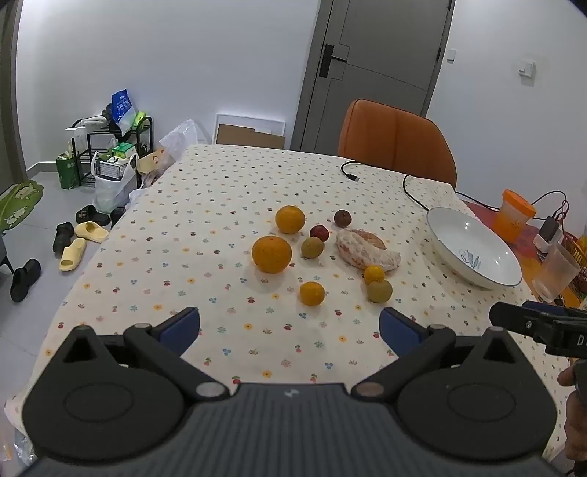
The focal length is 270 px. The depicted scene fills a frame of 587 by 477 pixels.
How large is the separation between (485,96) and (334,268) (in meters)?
1.446

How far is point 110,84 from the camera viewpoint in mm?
1368

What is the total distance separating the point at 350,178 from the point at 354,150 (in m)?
0.167

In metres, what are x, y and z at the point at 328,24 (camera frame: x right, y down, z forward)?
(0.230, -1.360, 1.267)

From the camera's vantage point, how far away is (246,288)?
10.96 inches

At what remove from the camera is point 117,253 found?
274 millimetres

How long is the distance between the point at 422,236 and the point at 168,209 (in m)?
0.405

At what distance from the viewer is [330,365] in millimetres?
223

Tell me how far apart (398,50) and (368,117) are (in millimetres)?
1223

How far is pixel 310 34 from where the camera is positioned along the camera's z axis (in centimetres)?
131.9

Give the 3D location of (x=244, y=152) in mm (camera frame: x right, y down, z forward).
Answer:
(-105, -206, 577)

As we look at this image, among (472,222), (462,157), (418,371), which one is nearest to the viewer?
(418,371)

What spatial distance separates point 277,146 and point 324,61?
2.165ft

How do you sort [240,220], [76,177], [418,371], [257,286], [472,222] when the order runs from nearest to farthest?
[418,371]
[257,286]
[240,220]
[472,222]
[76,177]

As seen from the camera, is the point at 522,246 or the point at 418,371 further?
the point at 522,246

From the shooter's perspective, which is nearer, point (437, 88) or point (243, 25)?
point (243, 25)

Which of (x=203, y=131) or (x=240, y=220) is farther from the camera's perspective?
(x=203, y=131)

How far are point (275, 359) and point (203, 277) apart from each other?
11.8cm

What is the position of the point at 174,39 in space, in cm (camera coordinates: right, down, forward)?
(-75.2, -131.8, 126.1)

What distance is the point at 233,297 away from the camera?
0.265m

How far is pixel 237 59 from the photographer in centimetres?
140.5

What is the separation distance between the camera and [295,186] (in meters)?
0.482

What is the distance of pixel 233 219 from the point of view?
37.0 centimetres
